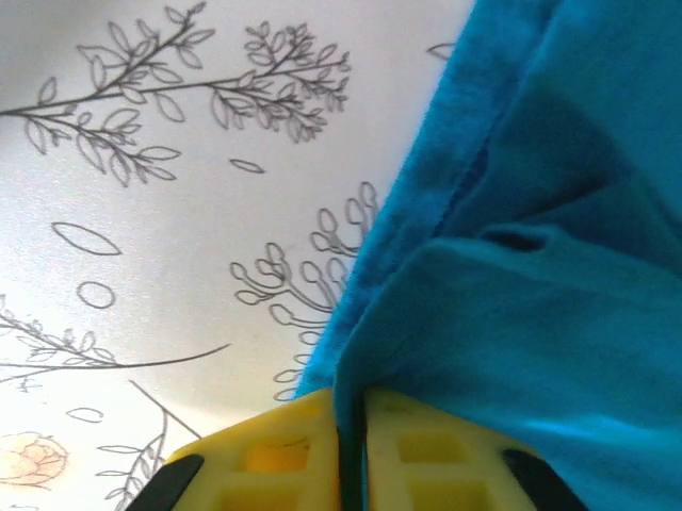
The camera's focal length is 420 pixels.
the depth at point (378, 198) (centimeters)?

7.8

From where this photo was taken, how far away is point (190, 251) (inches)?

3.0

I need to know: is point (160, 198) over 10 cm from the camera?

no

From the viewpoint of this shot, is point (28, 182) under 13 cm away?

yes

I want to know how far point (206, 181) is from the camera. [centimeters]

7.2

